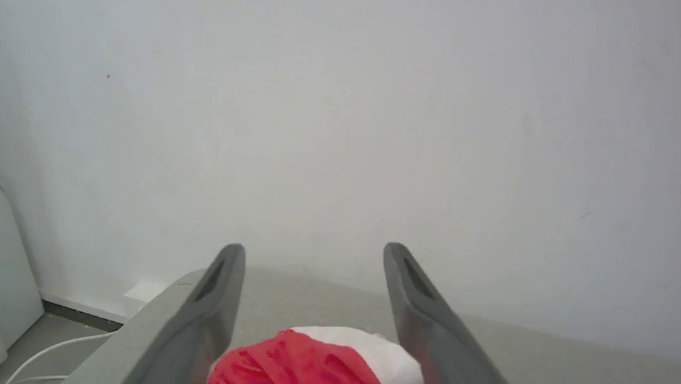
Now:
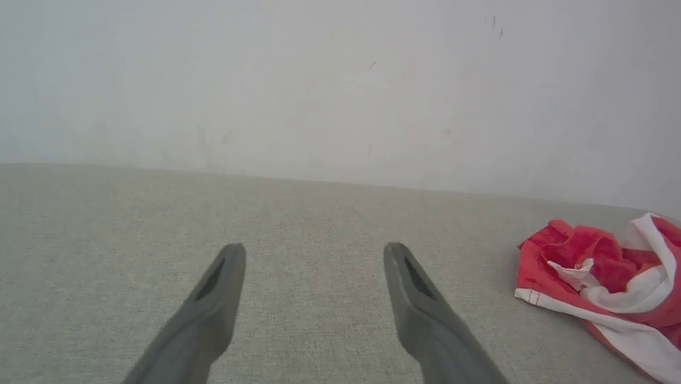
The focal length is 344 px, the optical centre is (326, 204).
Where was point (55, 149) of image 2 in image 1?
[277, 246]
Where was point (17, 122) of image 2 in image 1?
[256, 222]
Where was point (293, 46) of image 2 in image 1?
[509, 188]
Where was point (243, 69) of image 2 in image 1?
[454, 203]
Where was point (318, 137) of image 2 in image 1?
[518, 271]
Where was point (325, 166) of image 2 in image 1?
[519, 300]
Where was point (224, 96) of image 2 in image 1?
[430, 223]
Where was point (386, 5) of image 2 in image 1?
[618, 158]
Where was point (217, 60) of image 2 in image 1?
[432, 194]
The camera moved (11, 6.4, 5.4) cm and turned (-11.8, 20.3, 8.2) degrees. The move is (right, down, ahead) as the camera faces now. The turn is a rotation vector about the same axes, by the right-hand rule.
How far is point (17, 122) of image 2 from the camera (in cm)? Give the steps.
In image 1: (256, 222)
Lens distortion: too large to triangulate
Depth by eye ≈ 47.8 cm
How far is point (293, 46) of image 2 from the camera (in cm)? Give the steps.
In image 1: (509, 188)
Lens distortion: small
With the camera's turn undone = (509, 188) rotated by (11.8, -20.3, -8.2) degrees = (368, 105)
Disparity in x = 368 − 293 = 75 px
Pixels from centre = 368 − 326 = 42 px
Depth = (focal length × move right − pixels from centre × move ahead) / disparity = (344 × 11 − 42 × 5.4) / 75 = (3784 − 226.8) / 75 = 3557.2 / 75 = 47.4 cm
